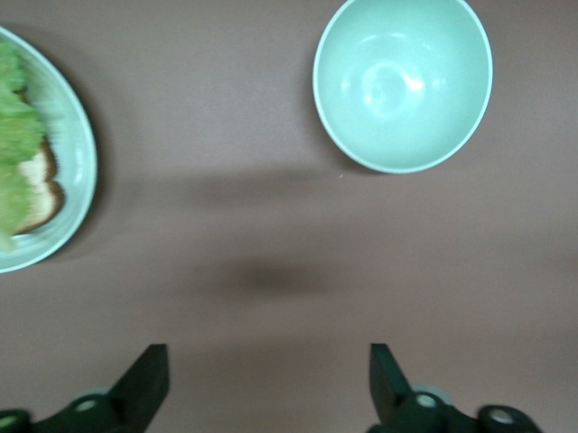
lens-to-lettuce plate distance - 29 cm.
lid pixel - Lid not visible.
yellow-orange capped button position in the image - Not visible.
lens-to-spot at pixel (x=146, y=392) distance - 13 cm.
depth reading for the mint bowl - 29 cm.
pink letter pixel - Not found.
